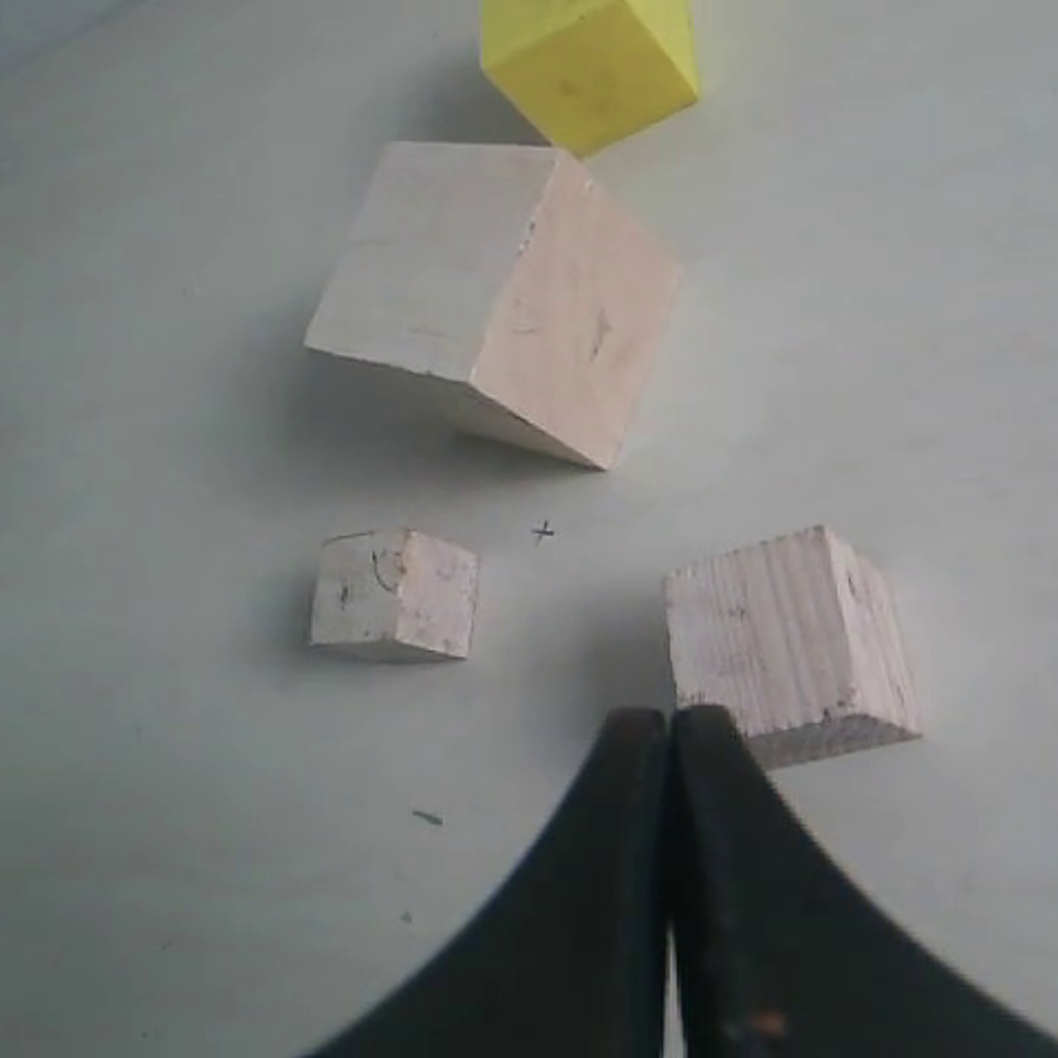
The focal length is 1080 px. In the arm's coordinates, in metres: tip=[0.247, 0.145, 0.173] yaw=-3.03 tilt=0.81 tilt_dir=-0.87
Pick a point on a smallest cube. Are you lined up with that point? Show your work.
Smallest cube: pixel (397, 589)
Where the gripper would land, going straight down: (1024, 808)
Offset right in the image: about -0.193 m
Offset up in the image: about 0.068 m
Image right, in the arm's axes = (cos(yaw), sin(yaw)) = (cos(-3.03), sin(-3.03)) = (-0.994, -0.111)
Image up, in the arm's axes = (-sin(yaw), cos(yaw)) = (0.111, -0.994)
Move = offset right * image right + offset up * image up = -0.193 * (-0.994, -0.111) + 0.068 * (0.111, -0.994) = (0.199, -0.046) m
Goal = tip + move = (0.247, 0.145) + (0.199, -0.046) = (0.446, 0.099) m
Length of the move = sqrt(0.199^2 + (-0.046)^2) = 0.204 m
Lined up (within 0.02 m)? 0.204 >= 0.02, so no
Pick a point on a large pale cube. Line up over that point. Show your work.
Large pale cube: pixel (783, 633)
Where the gripper would land, going straight down: (1024, 808)
Offset right in the image: about -0.048 m
Offset up in the image: about 0.042 m
Image right, in the arm's axes = (cos(yaw), sin(yaw)) = (cos(-3.03), sin(-3.03)) = (-0.994, -0.111)
Image up, in the arm's axes = (-sin(yaw), cos(yaw)) = (0.111, -0.994)
Move = offset right * image right + offset up * image up = -0.048 * (-0.994, -0.111) + 0.042 * (0.111, -0.994) = (0.052, -0.036) m
Goal = tip + move = (0.247, 0.145) + (0.052, -0.036) = (0.299, 0.109) m
Length of the move = sqrt(0.052^2 + (-0.036)^2) = 0.063 m
Lined up already (within 0.02 m)? 0.063 >= 0.02, so no
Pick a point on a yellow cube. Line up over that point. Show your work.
Yellow cube: pixel (594, 71)
Where the gripper would land, going straight down: (1024, 808)
Offset right in the image: about -0.129 m
Offset up in the image: about 0.259 m
Image right, in the arm's axes = (cos(yaw), sin(yaw)) = (cos(-3.03), sin(-3.03)) = (-0.994, -0.111)
Image up, in the arm's axes = (-sin(yaw), cos(yaw)) = (0.111, -0.994)
Move = offset right * image right + offset up * image up = -0.129 * (-0.994, -0.111) + 0.259 * (0.111, -0.994) = (0.157, -0.243) m
Goal = tip + move = (0.247, 0.145) + (0.157, -0.243) = (0.404, -0.098) m
Length of the move = sqrt(0.157^2 + (-0.243)^2) = 0.289 m
Lined up already (within 0.02 m)? 0.289 >= 0.02, so no
